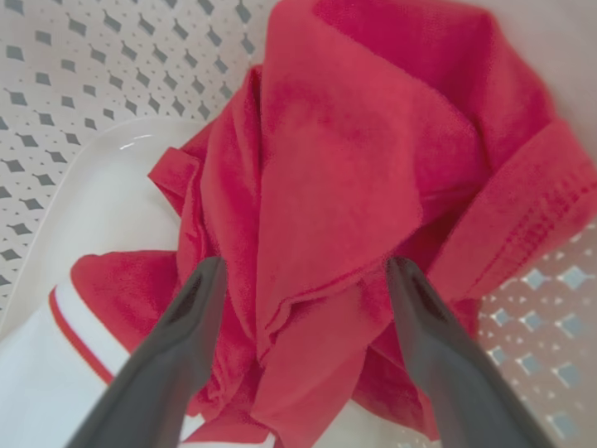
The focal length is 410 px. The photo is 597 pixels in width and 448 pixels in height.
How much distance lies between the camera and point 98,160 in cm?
19.5

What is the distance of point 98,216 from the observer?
0.20 m

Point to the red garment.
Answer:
[366,133]

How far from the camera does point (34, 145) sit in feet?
0.55

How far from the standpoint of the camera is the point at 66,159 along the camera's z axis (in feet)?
0.61

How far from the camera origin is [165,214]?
7.99 inches
